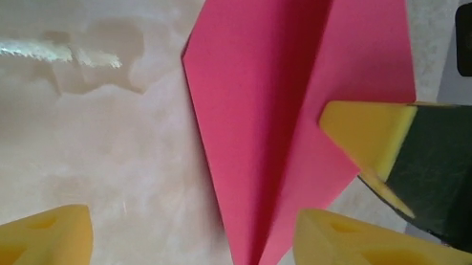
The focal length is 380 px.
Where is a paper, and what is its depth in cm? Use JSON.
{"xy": [280, 46], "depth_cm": 20.4}
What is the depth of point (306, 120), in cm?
17.5
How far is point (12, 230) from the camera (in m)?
0.075
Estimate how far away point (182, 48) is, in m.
0.160
